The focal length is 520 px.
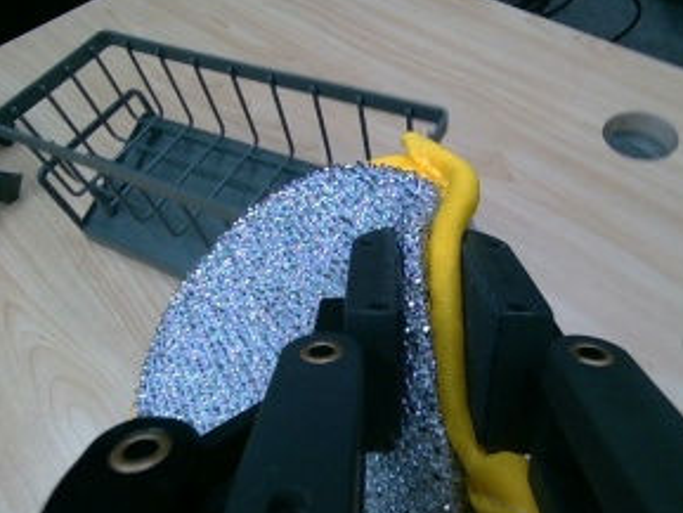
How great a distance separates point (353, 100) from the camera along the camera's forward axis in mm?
265

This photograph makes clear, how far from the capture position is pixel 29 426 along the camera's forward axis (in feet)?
0.964

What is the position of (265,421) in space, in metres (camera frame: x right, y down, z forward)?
(-0.008, 0.019, 0.059)

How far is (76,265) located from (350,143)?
20.6cm

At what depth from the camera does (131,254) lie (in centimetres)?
34.1

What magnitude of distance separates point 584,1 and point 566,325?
1677mm

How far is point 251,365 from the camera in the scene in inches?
3.92

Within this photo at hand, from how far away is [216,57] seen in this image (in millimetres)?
289

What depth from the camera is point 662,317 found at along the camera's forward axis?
10.31 inches

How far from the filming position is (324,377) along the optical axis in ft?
0.219

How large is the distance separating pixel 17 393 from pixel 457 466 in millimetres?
305

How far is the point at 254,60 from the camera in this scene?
463 millimetres

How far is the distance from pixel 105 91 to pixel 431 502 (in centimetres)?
48.6

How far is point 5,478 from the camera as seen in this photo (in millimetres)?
280

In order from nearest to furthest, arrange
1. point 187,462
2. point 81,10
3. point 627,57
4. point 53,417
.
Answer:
1. point 187,462
2. point 53,417
3. point 627,57
4. point 81,10

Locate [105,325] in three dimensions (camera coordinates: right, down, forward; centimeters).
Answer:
(-14.2, 4.2, 32.4)

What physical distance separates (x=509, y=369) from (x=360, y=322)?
2.3 centimetres

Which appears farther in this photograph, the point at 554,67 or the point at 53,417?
the point at 554,67

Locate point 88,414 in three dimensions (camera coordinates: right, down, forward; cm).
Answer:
(-13.7, 8.6, 29.1)

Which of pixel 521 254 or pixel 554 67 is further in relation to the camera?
pixel 554 67

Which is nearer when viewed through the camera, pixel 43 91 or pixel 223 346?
pixel 223 346

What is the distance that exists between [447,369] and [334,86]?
0.686 ft

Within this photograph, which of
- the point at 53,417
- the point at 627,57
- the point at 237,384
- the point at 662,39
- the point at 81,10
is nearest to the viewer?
the point at 237,384
